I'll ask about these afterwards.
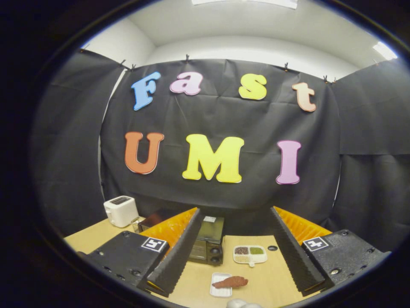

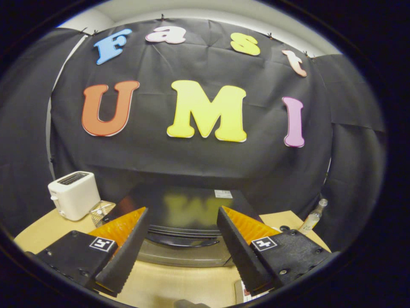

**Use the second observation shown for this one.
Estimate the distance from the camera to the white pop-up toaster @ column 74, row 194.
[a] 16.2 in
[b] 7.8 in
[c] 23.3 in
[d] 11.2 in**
d

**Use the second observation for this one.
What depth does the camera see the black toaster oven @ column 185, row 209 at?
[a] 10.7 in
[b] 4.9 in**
a

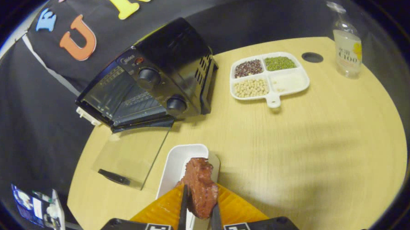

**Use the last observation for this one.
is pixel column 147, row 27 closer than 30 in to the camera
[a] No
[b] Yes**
b

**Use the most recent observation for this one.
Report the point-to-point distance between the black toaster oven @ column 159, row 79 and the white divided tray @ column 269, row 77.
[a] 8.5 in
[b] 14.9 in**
a

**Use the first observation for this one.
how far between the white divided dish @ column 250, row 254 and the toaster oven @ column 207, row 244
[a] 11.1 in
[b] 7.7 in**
a

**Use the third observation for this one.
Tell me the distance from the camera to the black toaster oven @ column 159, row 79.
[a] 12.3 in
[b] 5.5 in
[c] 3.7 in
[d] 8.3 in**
d

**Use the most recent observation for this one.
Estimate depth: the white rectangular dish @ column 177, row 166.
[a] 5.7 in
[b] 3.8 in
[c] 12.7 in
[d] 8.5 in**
d

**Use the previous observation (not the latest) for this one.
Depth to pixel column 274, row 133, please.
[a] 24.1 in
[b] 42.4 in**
a

